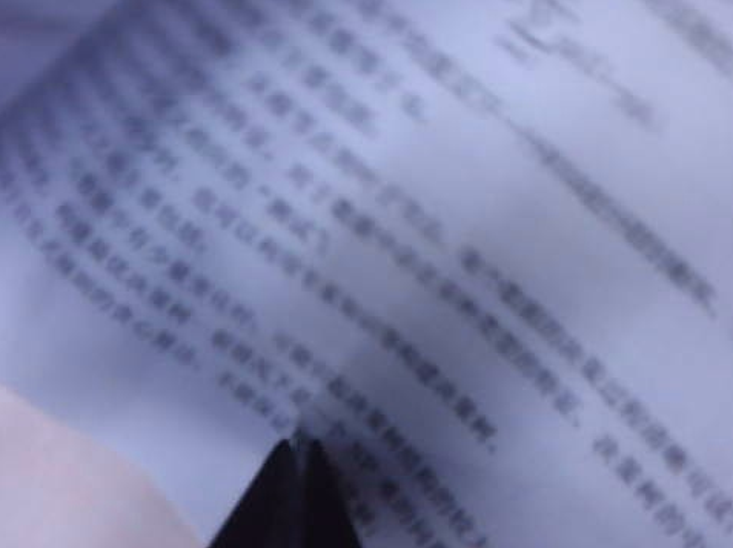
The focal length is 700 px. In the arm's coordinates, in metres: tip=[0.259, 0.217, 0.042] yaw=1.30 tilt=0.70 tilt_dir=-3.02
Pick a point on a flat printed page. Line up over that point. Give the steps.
Flat printed page: at (486, 197)
Spot straight below the gripper: (322, 439)
Gap right in the image ≈ 0.023 m
Gap up in the image ≈ 0.036 m
Image right, in the arm's axes = (cos(yaw), sin(yaw)) = (cos(1.30), sin(1.30)) = (0.267, 0.964)
Image up, in the arm's axes = (-sin(yaw), cos(yaw)) = (-0.964, 0.267)
Move = gap right × image right + gap up × image up = 0.023 × (0.267, 0.964) + 0.036 × (-0.964, 0.267) = (-0.029, 0.032) m
Goal = tip + move = (0.259, 0.217) + (-0.029, 0.032) = (0.230, 0.249) m
Length of the move = √((-0.029)² + 0.032²) = 0.043 m
Lined up to begin with (within 0.02 m)? 0.043 ≥ 0.02, so no
